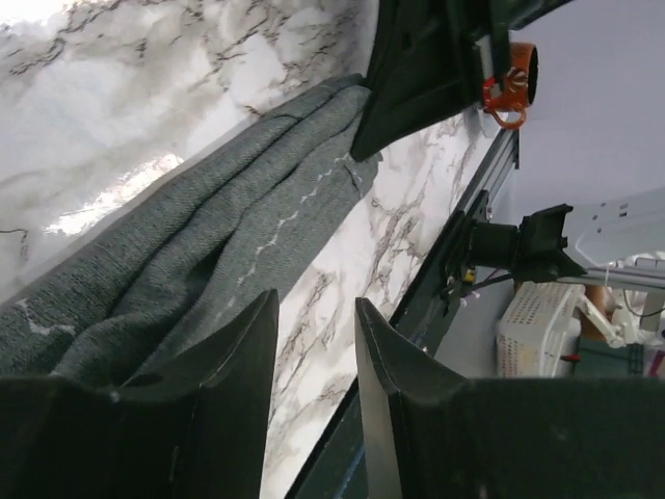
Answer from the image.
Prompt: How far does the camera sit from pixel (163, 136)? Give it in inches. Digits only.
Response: 6.9

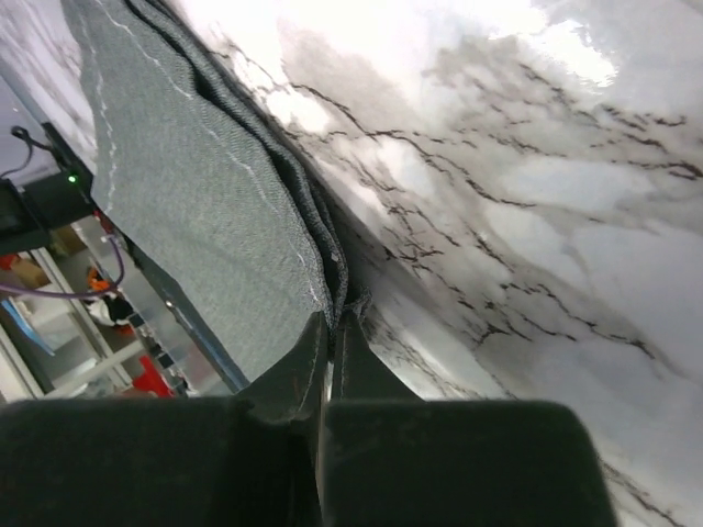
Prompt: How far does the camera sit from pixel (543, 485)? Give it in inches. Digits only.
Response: 1.2

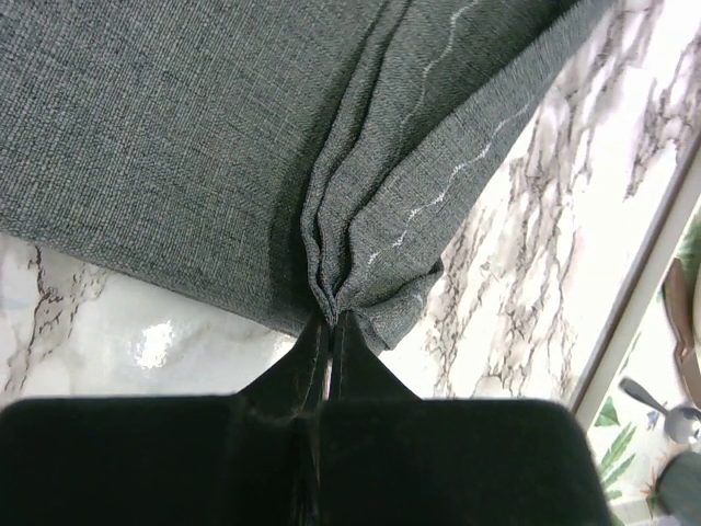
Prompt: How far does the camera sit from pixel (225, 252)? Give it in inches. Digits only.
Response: 6.0

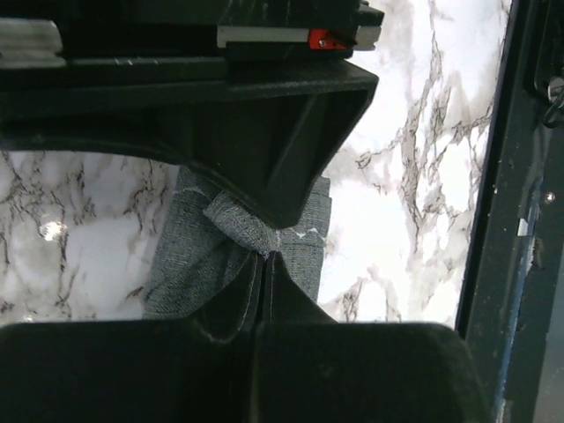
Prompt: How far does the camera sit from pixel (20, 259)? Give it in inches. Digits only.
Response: 5.6

